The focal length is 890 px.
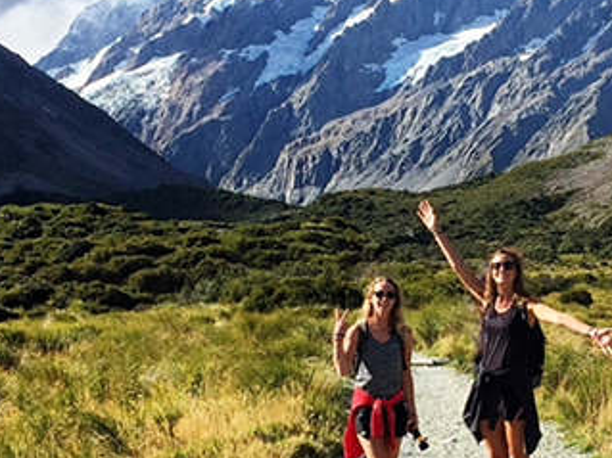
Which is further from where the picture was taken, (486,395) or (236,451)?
(236,451)

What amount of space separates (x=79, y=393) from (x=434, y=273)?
1490 inches

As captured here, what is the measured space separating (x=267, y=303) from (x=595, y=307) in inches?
520

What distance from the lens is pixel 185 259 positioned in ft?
173

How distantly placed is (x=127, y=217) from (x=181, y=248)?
28.6m

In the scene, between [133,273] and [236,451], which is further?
[133,273]

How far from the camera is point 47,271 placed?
4898 centimetres

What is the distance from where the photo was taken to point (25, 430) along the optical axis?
33.9 ft

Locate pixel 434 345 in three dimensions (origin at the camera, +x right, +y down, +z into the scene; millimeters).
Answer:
(3339, 2976, 22683)

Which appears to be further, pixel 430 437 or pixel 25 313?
pixel 25 313

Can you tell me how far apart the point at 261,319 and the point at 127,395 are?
12.3m

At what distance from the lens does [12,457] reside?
9118mm

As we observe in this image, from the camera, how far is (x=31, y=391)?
13.3 metres

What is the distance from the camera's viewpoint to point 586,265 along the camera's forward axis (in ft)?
240

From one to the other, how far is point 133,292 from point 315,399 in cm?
3198

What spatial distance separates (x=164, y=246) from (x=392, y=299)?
167ft

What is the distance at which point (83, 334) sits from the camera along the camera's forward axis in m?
21.9

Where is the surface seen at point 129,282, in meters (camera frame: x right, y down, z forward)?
(-8.35, 2.59, 46.98)

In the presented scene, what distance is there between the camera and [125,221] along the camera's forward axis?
267 feet

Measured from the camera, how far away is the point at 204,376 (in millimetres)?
14292

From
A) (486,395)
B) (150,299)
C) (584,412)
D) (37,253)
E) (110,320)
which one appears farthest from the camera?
(37,253)

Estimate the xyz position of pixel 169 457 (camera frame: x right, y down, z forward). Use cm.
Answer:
(-129, 228, 953)

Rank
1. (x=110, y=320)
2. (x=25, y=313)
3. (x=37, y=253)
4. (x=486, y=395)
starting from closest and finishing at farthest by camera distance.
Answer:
(x=486, y=395)
(x=110, y=320)
(x=25, y=313)
(x=37, y=253)
